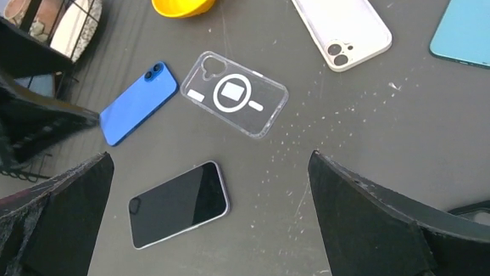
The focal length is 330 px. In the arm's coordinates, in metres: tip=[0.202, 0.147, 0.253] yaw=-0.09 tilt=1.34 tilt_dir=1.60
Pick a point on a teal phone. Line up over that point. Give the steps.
Teal phone: at (464, 5)
Where the gripper would land: (319, 223)
Offset right in the picture ≈ 0.184 m
Offset up in the picture ≈ 0.210 m
Picture right, in the arm's axes = (cos(yaw), sin(yaw)) = (cos(-0.09), sin(-0.09)) = (0.996, -0.090)
Picture up, in the arm's axes = (-sin(yaw), cos(yaw)) = (0.090, 0.996)
Move = offset right × picture right + offset up × picture up = 0.184 × (0.996, -0.090) + 0.210 × (0.090, 0.996) = (0.202, 0.193) m
Goal = tip + move = (0.202, 0.147) + (0.202, 0.193) = (0.404, 0.340) m
Length of the move = √(0.202² + 0.193²) = 0.279 m
Already lined up (within 0.02 m)? 0.279 ≥ 0.02, so no
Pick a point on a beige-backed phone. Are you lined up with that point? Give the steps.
Beige-backed phone: at (339, 15)
Where the gripper would land: (319, 223)
Offset right in the picture ≈ 0.059 m
Offset up in the picture ≈ 0.246 m
Picture right, in the arm's axes = (cos(yaw), sin(yaw)) = (cos(-0.09), sin(-0.09)) = (0.996, -0.090)
Picture up, in the arm's axes = (-sin(yaw), cos(yaw)) = (0.090, 0.996)
Move = offset right × picture right + offset up × picture up = 0.059 × (0.996, -0.090) + 0.246 × (0.090, 0.996) = (0.081, 0.240) m
Goal = tip + move = (0.202, 0.147) + (0.081, 0.240) = (0.283, 0.387) m
Length of the move = √(0.081² + 0.240²) = 0.253 m
Lined up (within 0.02 m)? 0.253 ≥ 0.02, so no
